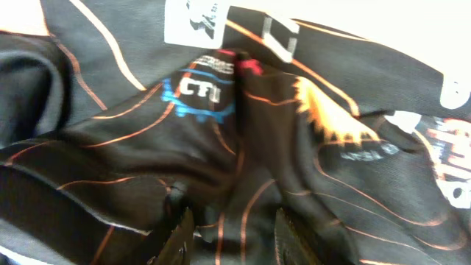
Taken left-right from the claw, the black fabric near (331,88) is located 38 millimetres right.
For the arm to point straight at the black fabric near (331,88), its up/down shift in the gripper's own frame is 48 millimetres up.
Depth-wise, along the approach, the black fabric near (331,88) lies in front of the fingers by 19 millimetres.
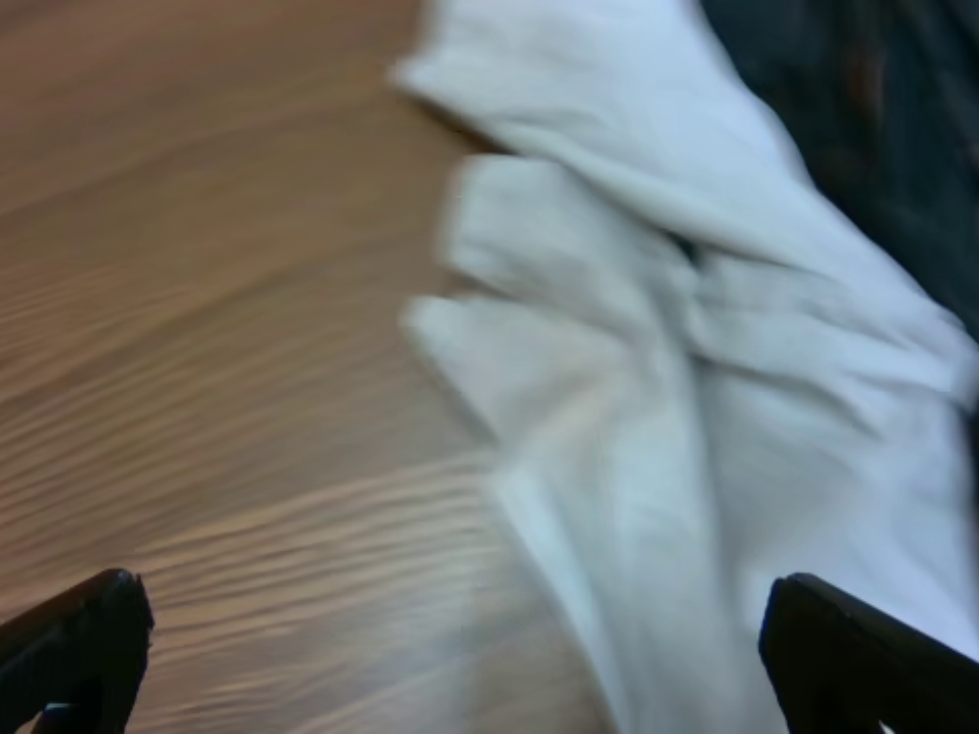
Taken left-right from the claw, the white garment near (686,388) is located 91 millimetres right.
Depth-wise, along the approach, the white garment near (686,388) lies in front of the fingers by 164 millimetres.
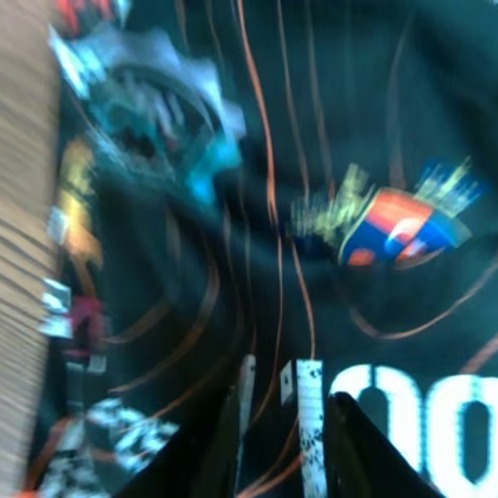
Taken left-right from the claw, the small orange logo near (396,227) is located 46 millimetres right.
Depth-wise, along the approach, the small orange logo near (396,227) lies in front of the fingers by 97 millimetres.
